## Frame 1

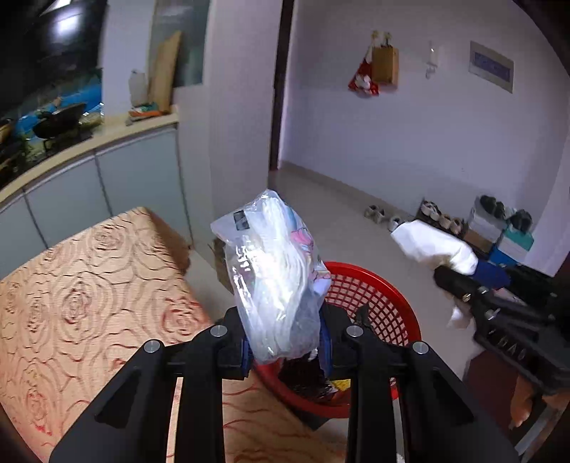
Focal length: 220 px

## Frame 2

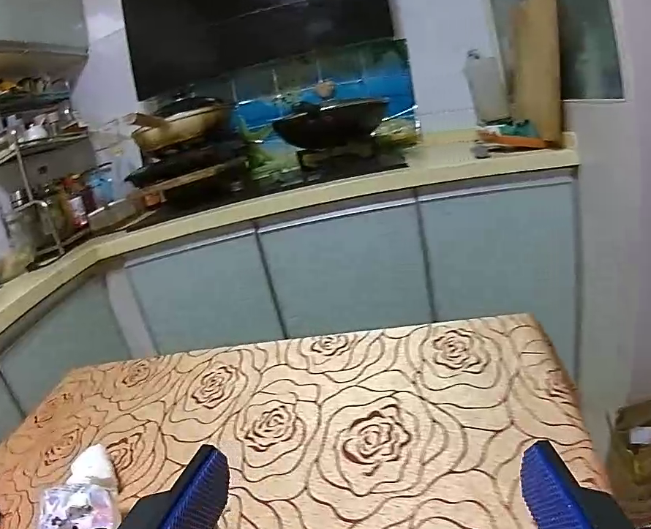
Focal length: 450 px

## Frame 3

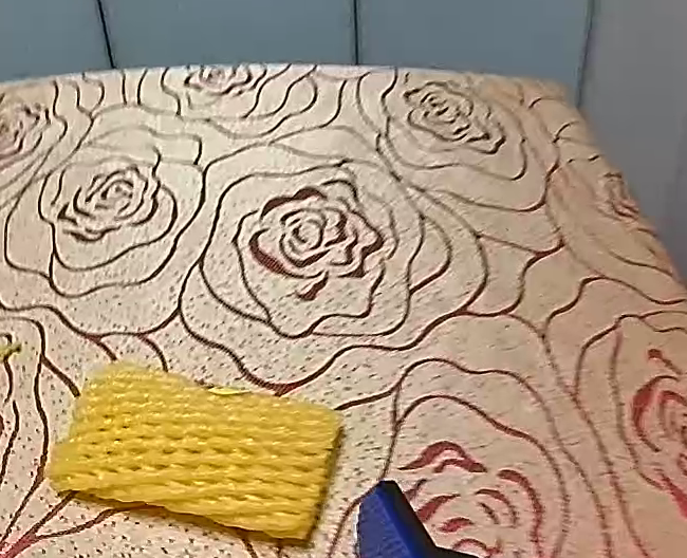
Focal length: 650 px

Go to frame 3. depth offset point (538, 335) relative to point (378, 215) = -0.05 m
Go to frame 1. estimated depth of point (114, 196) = 0.70 m
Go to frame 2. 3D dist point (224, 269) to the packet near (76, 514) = 0.80 m
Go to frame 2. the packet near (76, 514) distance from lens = 0.27 m
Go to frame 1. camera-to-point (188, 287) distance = 0.24 m
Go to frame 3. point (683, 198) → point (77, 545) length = 0.89 m
